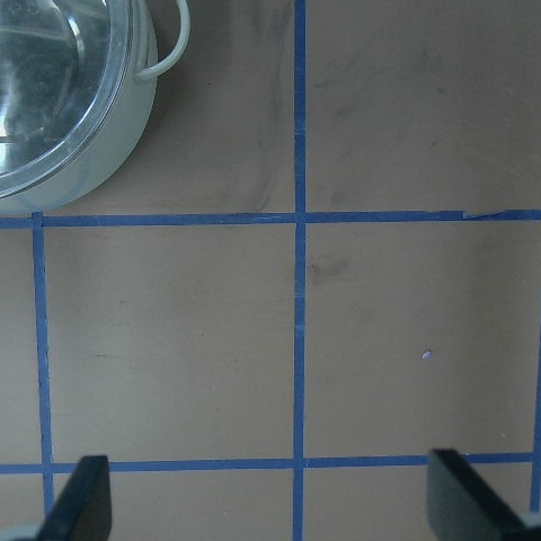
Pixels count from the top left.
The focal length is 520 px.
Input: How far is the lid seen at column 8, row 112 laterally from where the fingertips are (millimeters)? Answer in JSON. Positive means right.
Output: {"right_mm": -181}
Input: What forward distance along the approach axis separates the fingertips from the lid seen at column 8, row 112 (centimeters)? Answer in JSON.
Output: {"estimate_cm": 25.8}
